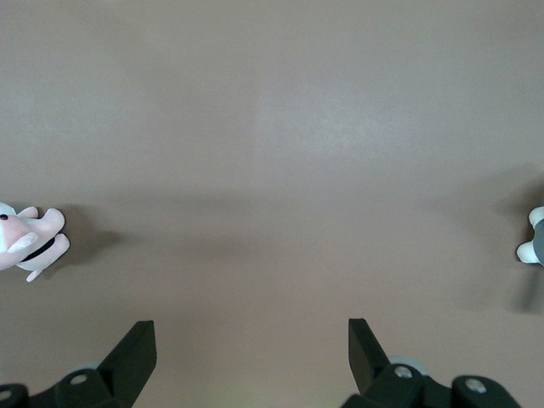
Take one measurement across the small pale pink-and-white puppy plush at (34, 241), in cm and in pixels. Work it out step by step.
Physical size: about 13.7 cm
Edges: (34, 207), (34, 278)
Size in the image = 278 - 207 = 71 px
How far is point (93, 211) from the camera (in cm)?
64.4
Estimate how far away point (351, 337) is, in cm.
14.6
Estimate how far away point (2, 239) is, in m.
0.50
